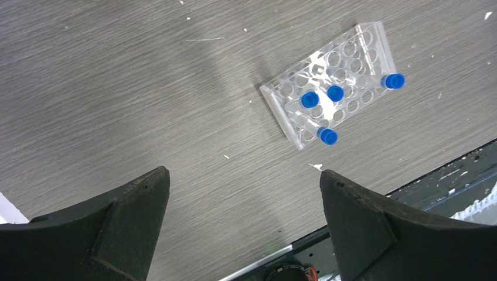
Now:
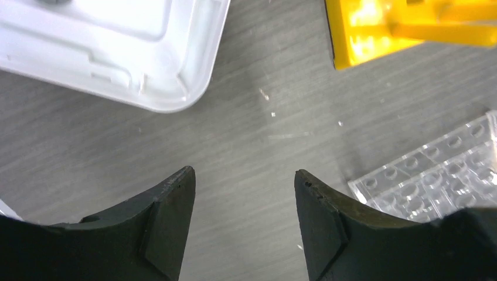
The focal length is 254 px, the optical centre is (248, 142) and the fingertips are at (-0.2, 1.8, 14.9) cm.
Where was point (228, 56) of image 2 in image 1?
out of view
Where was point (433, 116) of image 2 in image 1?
[318, 28]
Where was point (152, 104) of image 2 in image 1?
out of view
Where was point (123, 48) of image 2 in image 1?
out of view
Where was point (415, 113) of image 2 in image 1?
[304, 24]
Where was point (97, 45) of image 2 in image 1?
out of view
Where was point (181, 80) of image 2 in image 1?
out of view
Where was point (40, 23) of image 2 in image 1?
out of view
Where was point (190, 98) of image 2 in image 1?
out of view
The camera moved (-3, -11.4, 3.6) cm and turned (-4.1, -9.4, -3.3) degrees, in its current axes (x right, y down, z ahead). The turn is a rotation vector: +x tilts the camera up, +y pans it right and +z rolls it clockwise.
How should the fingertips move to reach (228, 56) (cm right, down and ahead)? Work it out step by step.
Same point in image 1: out of view, so can't triangulate
Estimated depth ≈ 17.9 cm
Right of the camera = (x - centre x) · depth / focal length = (228 - 248) · 17.9 / 254 = -1.4 cm
Down from the camera = (y - centre y) · depth / focal length = (56 - 142) · 17.9 / 254 = -6.1 cm
From the fingertips = (right, down, depth) - fingertips = (-1.4, -6.1, 17.9) - (-0.2, 1.8, 14.9) = (-1.2, -7.9, 3.0) cm
Between the fingers? no
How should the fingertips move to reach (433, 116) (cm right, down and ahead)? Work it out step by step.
Same point in image 1: (318, 28)
Lens distortion: small
Corrected for the turn = (318, 28) rotated by (4.1, 9.4, 3.3) degrees = (377, 3)
Shift in y = 3 - 116 = -113 px
Pixels from centre = 3 - 142 = -139 px
Depth = (focal length · move down - pixels from centre · move ahead) / shift = (254 · (-11.4) - (-139) · 3.6) / (-113) = (-2895.6 - (-500.4)) / (-113) = -2395.2 / (-113) = 21.2 cm
Right of the camera ≈ 15.7 cm
Down from the camera ≈ -2.1 cm
From the fingertips = (right, down, depth) - fingertips = (15.7, -2.1, 21.2) - (-0.2, 1.8, 14.9) = (15.9, -3.9, 6.3) cm
Between the fingers? no
